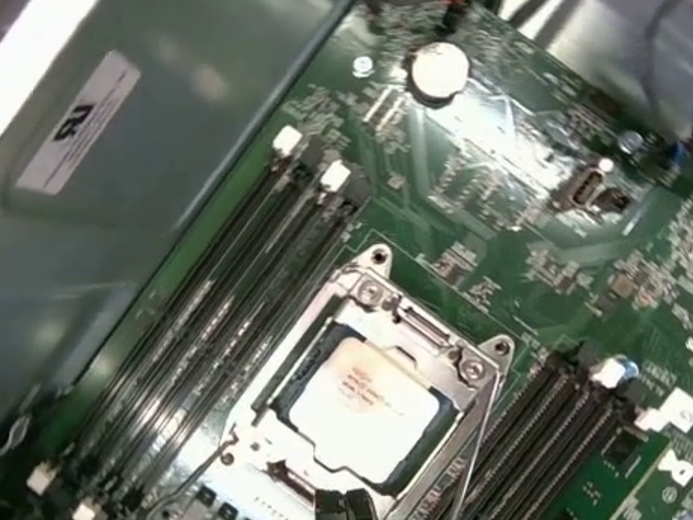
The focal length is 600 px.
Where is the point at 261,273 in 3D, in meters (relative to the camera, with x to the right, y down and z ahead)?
(-0.031, 0.005, 0.216)

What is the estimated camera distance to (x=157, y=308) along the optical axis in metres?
0.217

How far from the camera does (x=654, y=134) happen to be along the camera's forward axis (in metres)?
0.224

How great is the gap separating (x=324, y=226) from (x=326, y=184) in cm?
1.8

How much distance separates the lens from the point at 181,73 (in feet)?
0.441

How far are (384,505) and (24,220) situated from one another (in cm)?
15.8

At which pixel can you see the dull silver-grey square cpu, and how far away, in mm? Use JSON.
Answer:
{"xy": [363, 401], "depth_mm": 212}

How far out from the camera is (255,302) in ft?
0.714

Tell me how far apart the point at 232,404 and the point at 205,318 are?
0.034m

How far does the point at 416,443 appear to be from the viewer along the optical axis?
0.214 m

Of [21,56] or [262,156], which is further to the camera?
[262,156]

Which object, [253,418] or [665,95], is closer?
[253,418]

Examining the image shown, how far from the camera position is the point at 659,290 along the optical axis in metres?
0.223

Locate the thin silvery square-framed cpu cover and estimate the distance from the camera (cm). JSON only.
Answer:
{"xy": [419, 333], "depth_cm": 21.5}

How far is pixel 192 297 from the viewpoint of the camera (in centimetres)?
21.7

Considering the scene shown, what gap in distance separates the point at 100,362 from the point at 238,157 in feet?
0.303

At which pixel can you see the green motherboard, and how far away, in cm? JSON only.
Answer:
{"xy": [552, 253], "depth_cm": 22.2}

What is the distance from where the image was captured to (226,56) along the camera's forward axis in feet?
0.502

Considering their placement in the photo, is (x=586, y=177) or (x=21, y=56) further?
(x=586, y=177)

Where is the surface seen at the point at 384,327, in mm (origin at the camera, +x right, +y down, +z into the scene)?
(13, 24, 213)
